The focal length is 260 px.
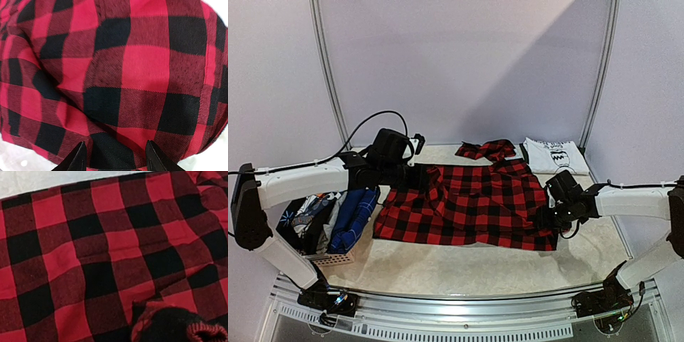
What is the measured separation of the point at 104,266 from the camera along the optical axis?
0.301 meters

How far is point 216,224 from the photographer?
332 mm

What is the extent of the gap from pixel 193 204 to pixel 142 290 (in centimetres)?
15.7

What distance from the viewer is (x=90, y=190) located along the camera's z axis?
34.7cm

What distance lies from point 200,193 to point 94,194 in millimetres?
151

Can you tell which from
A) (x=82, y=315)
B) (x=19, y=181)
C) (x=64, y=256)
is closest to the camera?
(x=82, y=315)

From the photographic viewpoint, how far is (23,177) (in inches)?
14.18

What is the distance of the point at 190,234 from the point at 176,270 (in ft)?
0.209

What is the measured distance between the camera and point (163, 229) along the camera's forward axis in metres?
0.336

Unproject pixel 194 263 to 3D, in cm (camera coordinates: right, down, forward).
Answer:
(9.6, 0.8, 30.4)

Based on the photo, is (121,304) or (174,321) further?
(121,304)

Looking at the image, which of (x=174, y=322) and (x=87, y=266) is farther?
(x=87, y=266)

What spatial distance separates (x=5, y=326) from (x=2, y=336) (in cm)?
1.1

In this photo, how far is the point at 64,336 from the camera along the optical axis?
25.5cm

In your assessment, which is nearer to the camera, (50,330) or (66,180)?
(50,330)

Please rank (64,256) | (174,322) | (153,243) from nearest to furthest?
1. (174,322)
2. (64,256)
3. (153,243)

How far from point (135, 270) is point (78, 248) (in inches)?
2.78

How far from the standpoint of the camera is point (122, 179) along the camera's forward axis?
355 mm

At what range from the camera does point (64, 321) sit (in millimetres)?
255

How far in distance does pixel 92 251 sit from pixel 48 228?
67 mm

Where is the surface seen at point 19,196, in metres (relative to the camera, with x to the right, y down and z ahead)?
(-0.124, -0.078, 0.326)

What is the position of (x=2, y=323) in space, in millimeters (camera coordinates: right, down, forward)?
(-119, 68, 257)

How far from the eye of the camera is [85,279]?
28.2 cm
